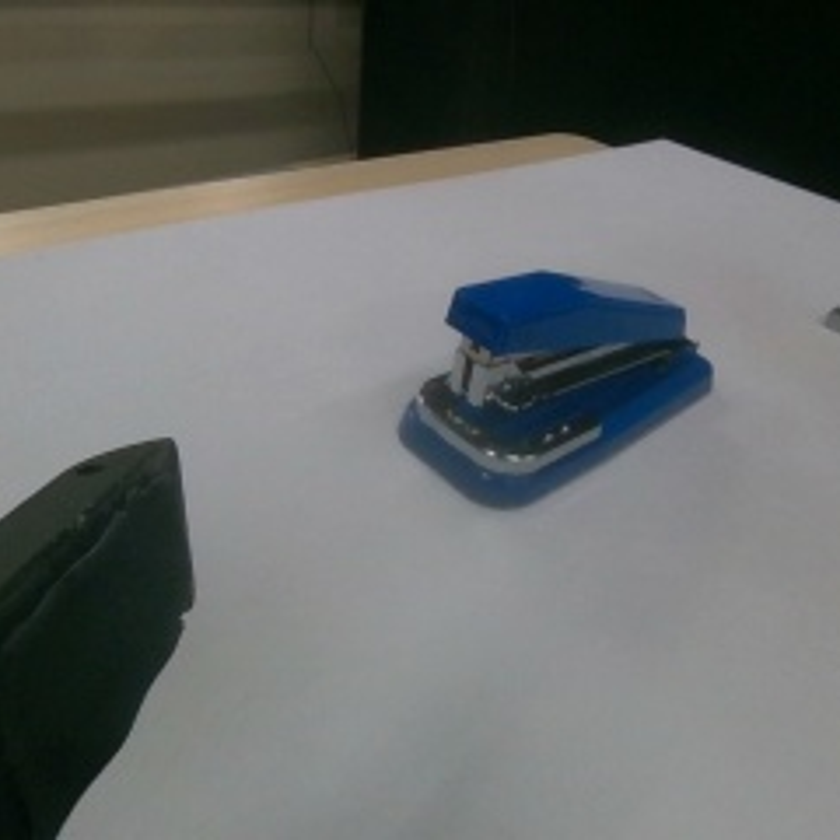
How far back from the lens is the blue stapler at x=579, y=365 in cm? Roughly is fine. The blue stapler at x=579, y=365 sits about 27 cm away.
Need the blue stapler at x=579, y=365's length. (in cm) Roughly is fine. Around 11 cm, longest side.
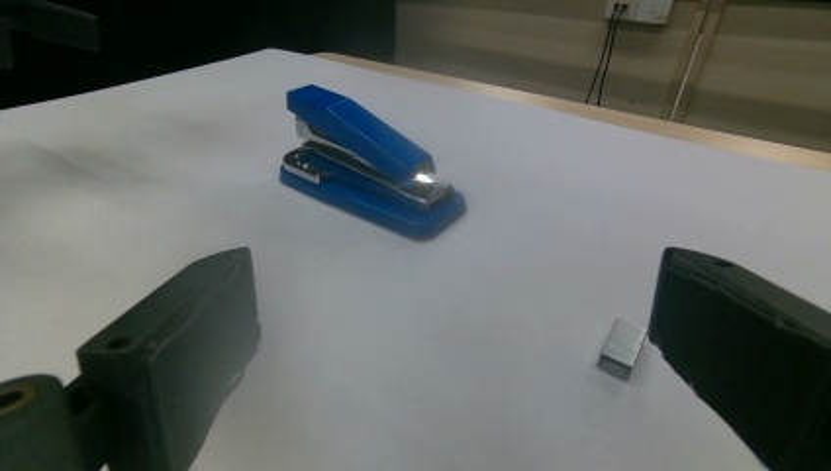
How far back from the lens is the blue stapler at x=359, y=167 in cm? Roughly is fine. The blue stapler at x=359, y=167 sits about 27 cm away.
